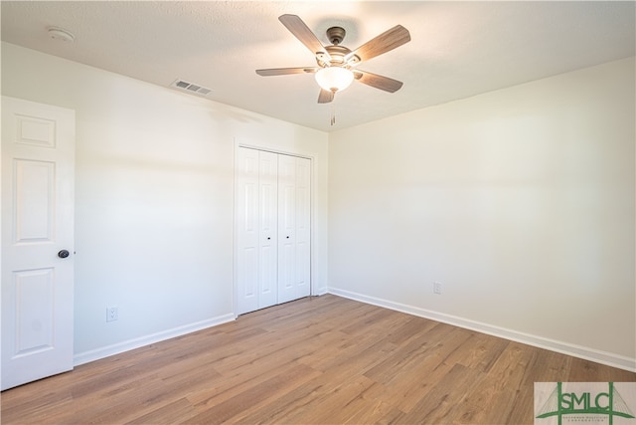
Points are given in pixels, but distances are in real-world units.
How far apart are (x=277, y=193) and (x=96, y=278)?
2146 mm

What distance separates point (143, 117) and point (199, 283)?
1712mm

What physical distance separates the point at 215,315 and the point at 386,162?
274cm

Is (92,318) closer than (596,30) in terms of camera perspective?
No

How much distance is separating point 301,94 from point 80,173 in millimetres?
2065

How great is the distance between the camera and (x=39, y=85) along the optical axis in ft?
7.57

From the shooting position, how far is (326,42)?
2.14m

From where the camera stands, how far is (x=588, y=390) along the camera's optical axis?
83.9 inches

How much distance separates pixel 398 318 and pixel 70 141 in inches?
140

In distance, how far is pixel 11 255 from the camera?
2.12m

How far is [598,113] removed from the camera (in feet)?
8.26

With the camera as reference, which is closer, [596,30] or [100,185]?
[596,30]

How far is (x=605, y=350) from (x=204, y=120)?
420 centimetres

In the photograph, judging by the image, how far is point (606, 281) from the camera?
98.1 inches

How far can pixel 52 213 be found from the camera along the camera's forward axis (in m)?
2.28

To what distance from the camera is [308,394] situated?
209 cm

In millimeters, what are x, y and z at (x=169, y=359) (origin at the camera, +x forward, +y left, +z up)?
(2562, 1251, -1238)

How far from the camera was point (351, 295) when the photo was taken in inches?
170

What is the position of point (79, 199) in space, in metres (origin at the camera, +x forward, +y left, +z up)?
(2.48, 1.94, 0.11)

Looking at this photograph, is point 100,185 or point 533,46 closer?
point 533,46

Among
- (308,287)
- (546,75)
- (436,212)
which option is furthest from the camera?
(308,287)

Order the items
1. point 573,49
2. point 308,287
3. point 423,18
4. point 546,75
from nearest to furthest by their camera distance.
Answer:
point 423,18
point 573,49
point 546,75
point 308,287

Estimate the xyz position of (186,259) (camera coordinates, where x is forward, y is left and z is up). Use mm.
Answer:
(3113, 1347, -478)
